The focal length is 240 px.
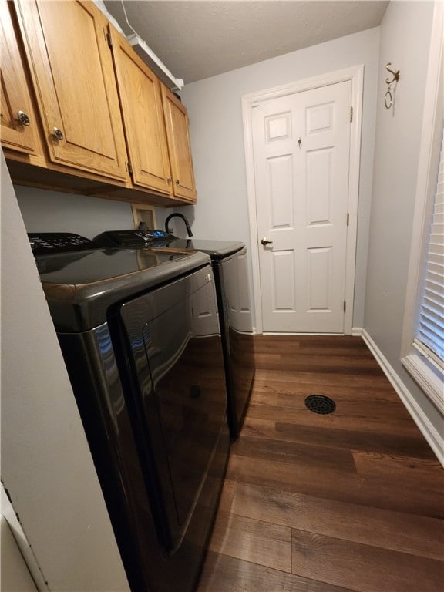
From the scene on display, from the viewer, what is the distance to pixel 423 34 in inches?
46.5

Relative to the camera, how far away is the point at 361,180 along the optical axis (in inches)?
79.0

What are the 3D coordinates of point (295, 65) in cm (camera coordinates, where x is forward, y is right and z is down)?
(194, 60, -189)

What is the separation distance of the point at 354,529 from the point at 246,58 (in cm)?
302

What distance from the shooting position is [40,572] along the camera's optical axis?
0.33 meters

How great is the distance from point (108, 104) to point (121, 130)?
12 cm

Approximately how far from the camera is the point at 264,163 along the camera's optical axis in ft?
7.15

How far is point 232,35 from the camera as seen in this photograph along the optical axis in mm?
1673

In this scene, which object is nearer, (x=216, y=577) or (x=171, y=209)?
(x=216, y=577)

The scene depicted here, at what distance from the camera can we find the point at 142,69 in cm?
147

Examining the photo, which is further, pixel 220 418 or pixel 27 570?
pixel 220 418

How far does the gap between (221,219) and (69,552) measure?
7.79 ft

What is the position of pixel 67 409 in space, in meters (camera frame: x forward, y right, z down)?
(0.38, -0.25, 0.18)

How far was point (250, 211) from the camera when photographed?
7.52 ft

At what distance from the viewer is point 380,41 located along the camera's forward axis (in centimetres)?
174

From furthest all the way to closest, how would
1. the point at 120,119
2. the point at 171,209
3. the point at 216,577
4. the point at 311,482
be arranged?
the point at 171,209, the point at 120,119, the point at 311,482, the point at 216,577

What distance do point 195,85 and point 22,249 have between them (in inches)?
105

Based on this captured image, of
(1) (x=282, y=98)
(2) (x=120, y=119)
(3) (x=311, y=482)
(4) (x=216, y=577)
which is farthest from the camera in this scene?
(1) (x=282, y=98)

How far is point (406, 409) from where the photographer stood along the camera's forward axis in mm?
1399

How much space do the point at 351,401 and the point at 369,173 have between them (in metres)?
1.81

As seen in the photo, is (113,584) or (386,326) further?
(386,326)

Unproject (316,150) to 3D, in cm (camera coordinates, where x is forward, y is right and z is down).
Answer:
(204, 81, -125)

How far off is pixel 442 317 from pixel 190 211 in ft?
7.09
